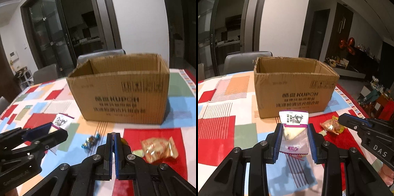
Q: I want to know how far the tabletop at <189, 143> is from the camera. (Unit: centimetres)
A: roughly 16.5 cm
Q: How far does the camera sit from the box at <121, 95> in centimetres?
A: roughly 22.2 cm
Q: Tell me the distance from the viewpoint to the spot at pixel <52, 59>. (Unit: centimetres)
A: roughly 171.4 cm
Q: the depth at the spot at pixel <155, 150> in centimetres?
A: roughly 16.2 cm
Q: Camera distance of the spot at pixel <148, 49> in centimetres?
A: roughly 108.1 cm
